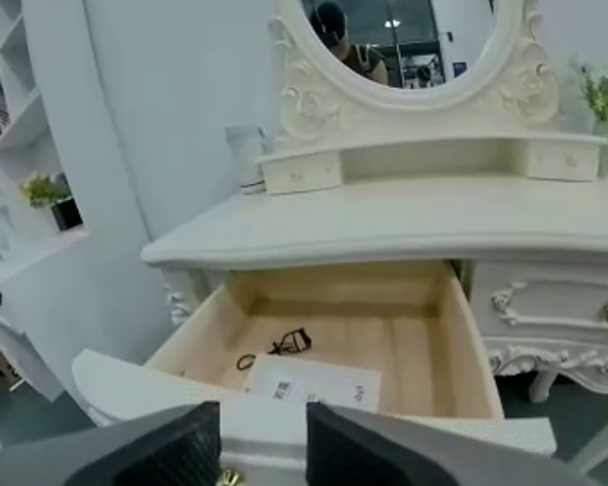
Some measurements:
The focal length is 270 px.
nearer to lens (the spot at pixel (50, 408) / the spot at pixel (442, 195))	The spot at pixel (442, 195)
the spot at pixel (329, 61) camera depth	22.4 in
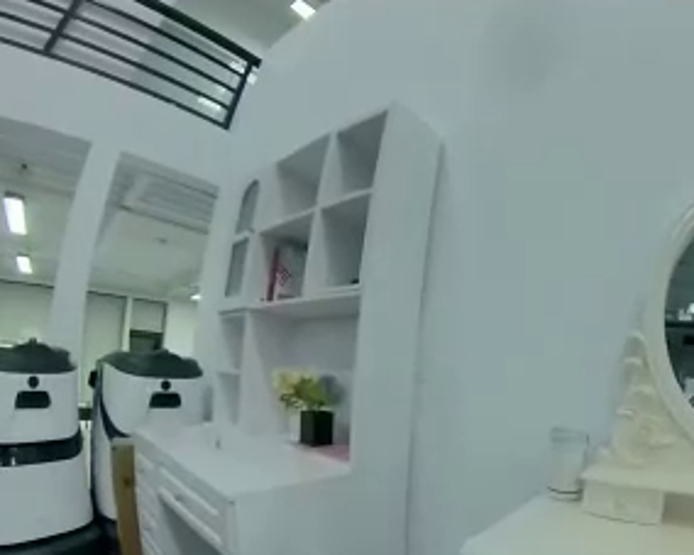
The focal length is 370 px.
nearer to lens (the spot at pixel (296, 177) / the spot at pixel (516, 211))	The spot at pixel (516, 211)
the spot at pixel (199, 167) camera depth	122.2 in
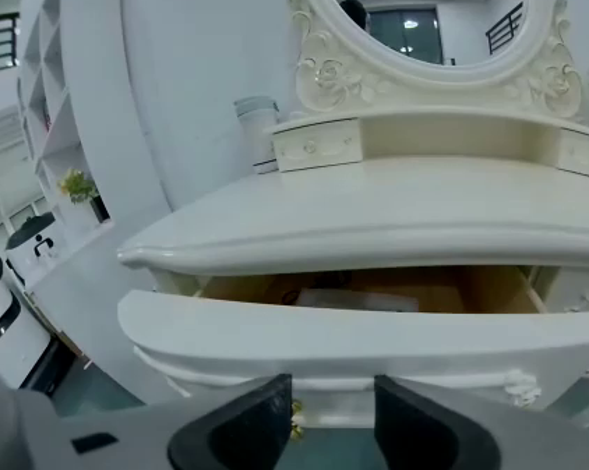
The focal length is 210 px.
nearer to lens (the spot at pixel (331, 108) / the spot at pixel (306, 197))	The spot at pixel (306, 197)
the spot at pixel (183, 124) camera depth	26.3 in
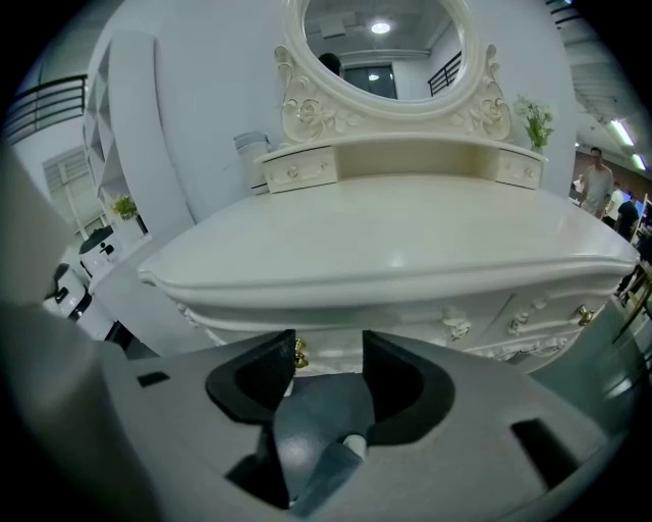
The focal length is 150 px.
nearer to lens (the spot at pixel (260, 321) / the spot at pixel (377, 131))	The spot at pixel (260, 321)
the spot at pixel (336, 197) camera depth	6.9 in
